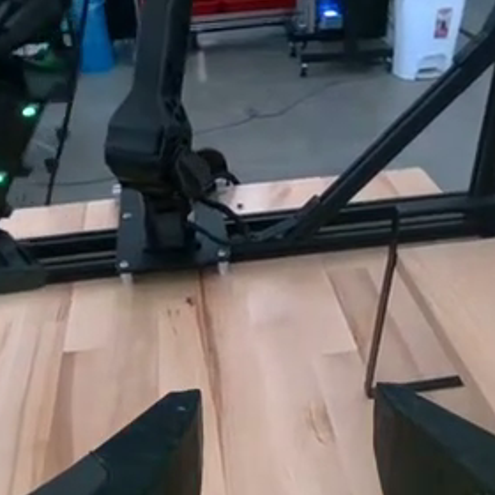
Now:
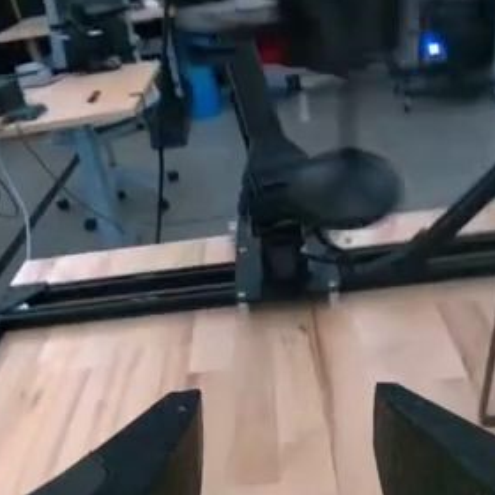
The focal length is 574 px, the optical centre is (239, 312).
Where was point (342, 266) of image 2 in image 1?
[232, 234]
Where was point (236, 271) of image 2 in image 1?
[118, 239]
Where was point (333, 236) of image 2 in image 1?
[224, 201]
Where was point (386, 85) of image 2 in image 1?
[283, 48]
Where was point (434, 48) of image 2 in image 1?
[330, 13]
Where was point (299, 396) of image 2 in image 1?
[184, 374]
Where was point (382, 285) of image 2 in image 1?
[273, 254]
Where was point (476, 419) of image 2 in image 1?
[364, 394]
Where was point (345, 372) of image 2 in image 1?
[233, 347]
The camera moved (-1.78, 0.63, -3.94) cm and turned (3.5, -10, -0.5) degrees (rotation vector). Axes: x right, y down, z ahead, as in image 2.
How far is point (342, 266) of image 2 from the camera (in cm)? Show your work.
Match in image 1: (232, 234)
Lens distortion: small
Without the rotation = (232, 234) rotated by (-3.5, 10, 0.5) degrees = (333, 269)
Parallax in x = 333 - 342 = -9 px, too small to triangulate
Depth ~ 69.9 cm
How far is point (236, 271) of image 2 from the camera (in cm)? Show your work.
Match in image 1: (118, 239)
Lens distortion: small
Without the rotation = (118, 239) rotated by (-3.5, 10, 0.5) degrees = (221, 275)
Parallax in x = 221 - 236 = -15 px
Pixels from centre = 221 - 239 = -18 px
Depth = (focal length * move right - pixels from centre * move ahead) / parallax = (574 * (-1.78) - (-18) * (-3.94)) / (-15) = (-1021.72 - 70.92) / (-15) = -1092.64 / (-15) = 72.8 cm
